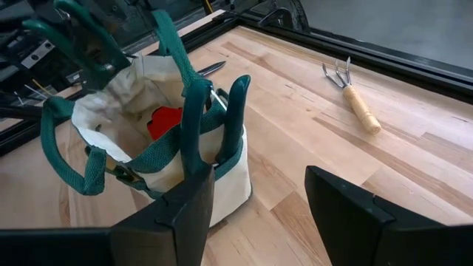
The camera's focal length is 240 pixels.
How far is the wooden handle near (368, 120) from the end of the gripper fingers? (in mm) Roughly is fine. 236 mm.
